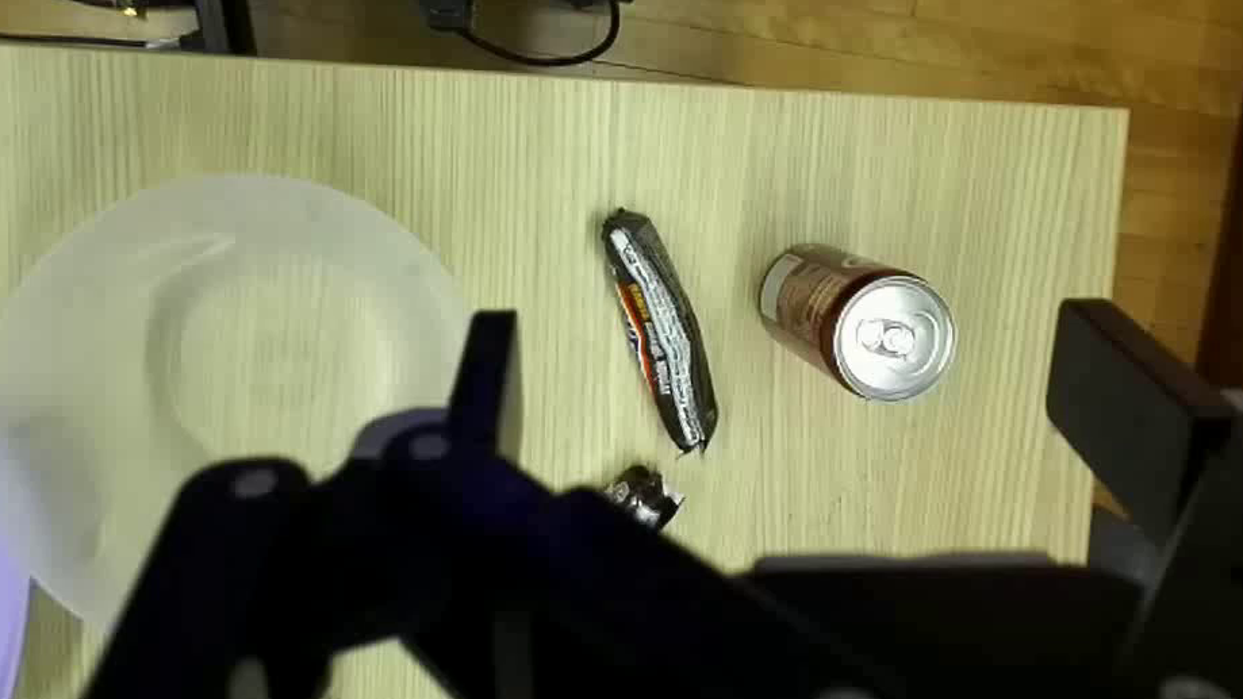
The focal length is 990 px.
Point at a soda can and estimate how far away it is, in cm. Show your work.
Pixel: (854, 312)
Edge pixels: (822, 370), (893, 267)
Apparent size = √((893 - 822)² + (370 - 267)²) = 125 px
Actual size ≈ 5.3 cm
Depth = focal length × actual size / apparent size = 990 × 5.3 / 125 = 42.0 cm
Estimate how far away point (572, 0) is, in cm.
114.9
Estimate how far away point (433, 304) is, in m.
0.474
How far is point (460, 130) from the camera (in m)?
0.478
